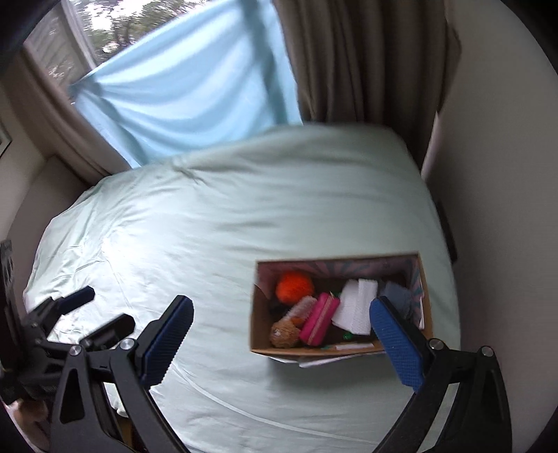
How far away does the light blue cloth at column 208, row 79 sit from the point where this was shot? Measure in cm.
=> 71.2 cm
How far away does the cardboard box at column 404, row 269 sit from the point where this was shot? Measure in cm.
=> 38.2 cm
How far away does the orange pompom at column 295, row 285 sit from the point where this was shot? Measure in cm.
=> 38.6 cm
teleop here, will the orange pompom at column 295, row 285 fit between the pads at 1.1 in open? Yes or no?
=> no
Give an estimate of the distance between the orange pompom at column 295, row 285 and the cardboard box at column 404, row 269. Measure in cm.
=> 22.7 cm
